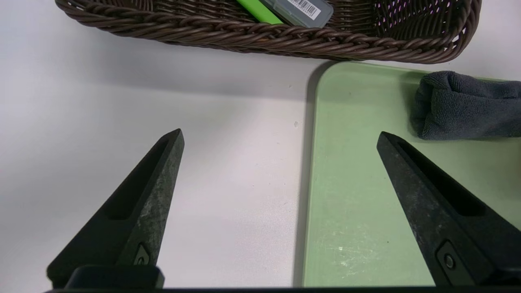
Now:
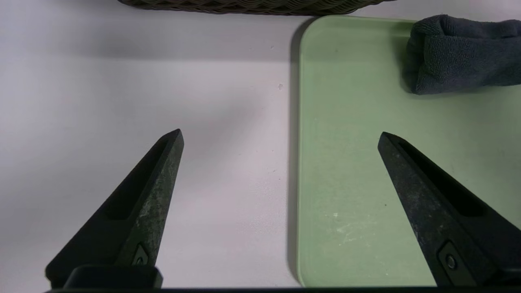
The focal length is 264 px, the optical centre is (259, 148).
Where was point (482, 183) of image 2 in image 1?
hidden
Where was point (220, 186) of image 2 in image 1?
[233, 214]
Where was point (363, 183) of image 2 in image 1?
[368, 220]
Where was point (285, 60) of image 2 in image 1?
[302, 99]
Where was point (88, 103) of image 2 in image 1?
[116, 129]
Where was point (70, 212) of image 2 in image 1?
hidden
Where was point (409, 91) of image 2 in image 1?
[416, 135]
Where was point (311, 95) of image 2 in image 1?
[324, 133]
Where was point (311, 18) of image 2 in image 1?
[329, 61]
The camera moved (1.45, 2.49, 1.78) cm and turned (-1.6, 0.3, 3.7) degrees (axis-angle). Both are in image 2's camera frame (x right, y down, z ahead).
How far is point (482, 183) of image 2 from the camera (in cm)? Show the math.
Same point in image 1: hidden, so can't triangulate
Depth ≈ 26.1 cm
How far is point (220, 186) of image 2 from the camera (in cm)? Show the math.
Same point in image 1: (233, 214)
Lens distortion: small
Without the rotation = (233, 214) rotated by (1.6, -0.3, -3.7) degrees = (236, 208)
Disparity in y = 208 - 186 = 22 px
Pixels from centre = 208 - 148 = 60 px
Depth = (focal length * move down - pixels from centre * move ahead) / disparity = (264 * 2.49 - 60 * 1.78) / 22 = (657.36 - 106.8) / 22 = 550.56 / 22 = 25.0 cm
